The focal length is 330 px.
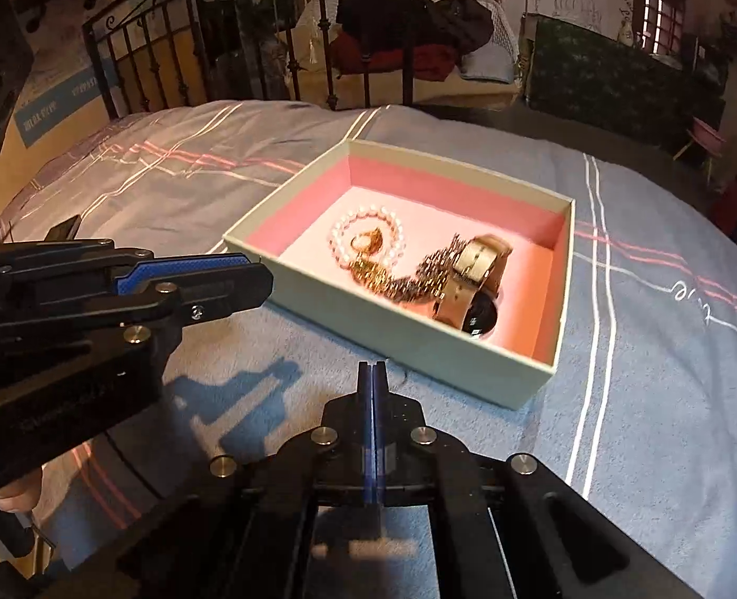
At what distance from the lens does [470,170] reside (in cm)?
22.6

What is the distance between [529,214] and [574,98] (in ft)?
7.654

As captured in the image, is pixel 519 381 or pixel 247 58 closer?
pixel 519 381

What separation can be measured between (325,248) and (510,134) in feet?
1.072

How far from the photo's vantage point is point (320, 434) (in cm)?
8.3

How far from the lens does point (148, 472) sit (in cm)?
13.2

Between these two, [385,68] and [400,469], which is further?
[385,68]

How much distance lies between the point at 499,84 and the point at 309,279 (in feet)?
4.613

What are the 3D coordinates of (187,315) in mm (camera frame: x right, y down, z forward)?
(-57, 6, 92)

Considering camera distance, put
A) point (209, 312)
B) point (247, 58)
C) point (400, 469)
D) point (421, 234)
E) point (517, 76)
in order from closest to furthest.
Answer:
1. point (400, 469)
2. point (209, 312)
3. point (421, 234)
4. point (517, 76)
5. point (247, 58)

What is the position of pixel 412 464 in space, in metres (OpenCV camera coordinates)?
(0.011, 0.043, 0.076)

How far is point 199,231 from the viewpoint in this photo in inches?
11.17

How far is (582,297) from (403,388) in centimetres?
14.9

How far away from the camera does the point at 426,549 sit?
113 millimetres

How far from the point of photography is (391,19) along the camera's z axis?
110.3cm

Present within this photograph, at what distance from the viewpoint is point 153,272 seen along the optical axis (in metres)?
0.098

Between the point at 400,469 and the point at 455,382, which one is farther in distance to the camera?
the point at 455,382

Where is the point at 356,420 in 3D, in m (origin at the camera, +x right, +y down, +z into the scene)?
(-0.003, 0.036, 0.092)

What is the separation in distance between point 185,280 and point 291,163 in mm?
308

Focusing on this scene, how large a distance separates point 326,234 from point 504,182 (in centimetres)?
14.6

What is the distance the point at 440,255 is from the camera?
231mm

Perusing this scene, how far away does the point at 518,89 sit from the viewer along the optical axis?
1.080 metres

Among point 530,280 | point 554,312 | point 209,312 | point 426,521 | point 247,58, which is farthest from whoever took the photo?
point 247,58
